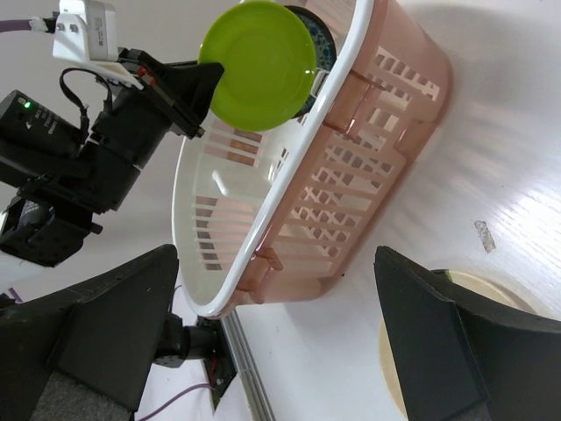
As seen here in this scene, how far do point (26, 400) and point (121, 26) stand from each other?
66.6 centimetres

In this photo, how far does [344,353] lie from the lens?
1.358 ft

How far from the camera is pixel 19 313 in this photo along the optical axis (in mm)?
74

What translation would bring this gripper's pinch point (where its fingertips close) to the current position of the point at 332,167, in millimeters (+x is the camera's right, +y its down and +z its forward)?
(46, -55, 163)

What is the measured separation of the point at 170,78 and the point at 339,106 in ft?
0.590

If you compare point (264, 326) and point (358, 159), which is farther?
point (264, 326)

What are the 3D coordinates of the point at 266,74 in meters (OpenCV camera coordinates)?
(-0.027, -0.167, 0.430)

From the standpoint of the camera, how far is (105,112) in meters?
0.314

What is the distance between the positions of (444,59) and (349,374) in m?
0.363

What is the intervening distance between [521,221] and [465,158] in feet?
0.268

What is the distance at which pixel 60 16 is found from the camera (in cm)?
26.3

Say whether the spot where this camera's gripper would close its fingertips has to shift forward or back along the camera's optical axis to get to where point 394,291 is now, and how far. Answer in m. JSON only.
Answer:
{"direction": "back", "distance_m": 0.028}

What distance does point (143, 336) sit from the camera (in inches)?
4.51

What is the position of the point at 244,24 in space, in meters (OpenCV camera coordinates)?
(-0.051, -0.211, 0.393)

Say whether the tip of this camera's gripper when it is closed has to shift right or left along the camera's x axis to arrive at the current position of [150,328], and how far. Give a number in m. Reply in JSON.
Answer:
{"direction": "left", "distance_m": 0.043}

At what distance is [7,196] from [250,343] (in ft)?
1.759

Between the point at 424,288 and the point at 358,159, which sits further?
the point at 358,159

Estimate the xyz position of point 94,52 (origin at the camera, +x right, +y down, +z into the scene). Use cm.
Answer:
(-15.3, -12.3, 26.8)

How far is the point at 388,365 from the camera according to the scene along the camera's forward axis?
353 mm

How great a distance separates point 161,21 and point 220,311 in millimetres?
527

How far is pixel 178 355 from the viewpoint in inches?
23.74

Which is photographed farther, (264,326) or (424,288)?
(264,326)

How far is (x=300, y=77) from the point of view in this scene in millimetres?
442

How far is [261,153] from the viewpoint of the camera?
24.30 inches

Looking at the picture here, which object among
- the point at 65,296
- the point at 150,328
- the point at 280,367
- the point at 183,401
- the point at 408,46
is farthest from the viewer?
the point at 183,401

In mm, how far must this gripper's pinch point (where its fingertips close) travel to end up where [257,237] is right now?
164

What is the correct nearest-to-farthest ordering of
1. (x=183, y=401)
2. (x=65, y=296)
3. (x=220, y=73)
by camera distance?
(x=65, y=296) < (x=220, y=73) < (x=183, y=401)
